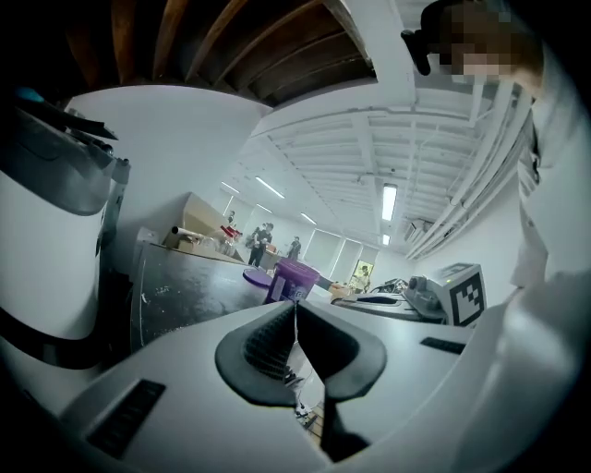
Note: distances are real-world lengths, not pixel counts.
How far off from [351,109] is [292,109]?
632mm

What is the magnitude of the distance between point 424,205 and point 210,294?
10.517ft

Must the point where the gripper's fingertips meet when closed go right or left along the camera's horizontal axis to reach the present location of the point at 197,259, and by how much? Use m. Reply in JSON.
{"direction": "left", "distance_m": 0.425}

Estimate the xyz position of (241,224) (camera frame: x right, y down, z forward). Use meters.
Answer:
(-1.888, -0.282, 4.753)

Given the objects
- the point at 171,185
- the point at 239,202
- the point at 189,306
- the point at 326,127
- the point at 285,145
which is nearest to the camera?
the point at 189,306

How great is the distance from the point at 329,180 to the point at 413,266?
342.7cm

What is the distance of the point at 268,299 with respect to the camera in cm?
46.1

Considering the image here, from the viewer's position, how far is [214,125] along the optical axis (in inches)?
42.59

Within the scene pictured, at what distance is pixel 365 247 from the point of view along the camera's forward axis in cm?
400.4

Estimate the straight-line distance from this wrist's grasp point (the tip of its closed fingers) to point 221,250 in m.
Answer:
0.964

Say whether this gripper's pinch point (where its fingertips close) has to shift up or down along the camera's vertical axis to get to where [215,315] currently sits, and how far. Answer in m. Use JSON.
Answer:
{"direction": "down", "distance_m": 0.139}

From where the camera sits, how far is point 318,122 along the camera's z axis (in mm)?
1534

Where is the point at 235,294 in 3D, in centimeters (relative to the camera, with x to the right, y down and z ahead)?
(-19.4, 20.2, 41.8)

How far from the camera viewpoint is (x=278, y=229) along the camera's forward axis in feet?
15.942

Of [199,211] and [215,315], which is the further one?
[199,211]

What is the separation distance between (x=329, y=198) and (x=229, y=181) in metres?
3.460

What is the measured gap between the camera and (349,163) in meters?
2.115

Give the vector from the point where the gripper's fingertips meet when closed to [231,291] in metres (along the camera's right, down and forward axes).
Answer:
(-0.219, 0.142, 0.311)

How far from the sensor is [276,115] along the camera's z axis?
1374 millimetres

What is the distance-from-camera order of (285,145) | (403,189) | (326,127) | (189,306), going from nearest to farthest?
1. (189,306)
2. (326,127)
3. (403,189)
4. (285,145)

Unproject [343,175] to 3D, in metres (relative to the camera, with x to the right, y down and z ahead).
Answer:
(0.927, -1.099, 2.506)

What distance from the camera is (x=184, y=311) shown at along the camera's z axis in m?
0.226

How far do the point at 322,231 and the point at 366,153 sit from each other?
3.078 metres

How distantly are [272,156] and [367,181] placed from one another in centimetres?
181.6

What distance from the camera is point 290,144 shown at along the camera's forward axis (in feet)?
7.279

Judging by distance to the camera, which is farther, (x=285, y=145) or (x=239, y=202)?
(x=239, y=202)
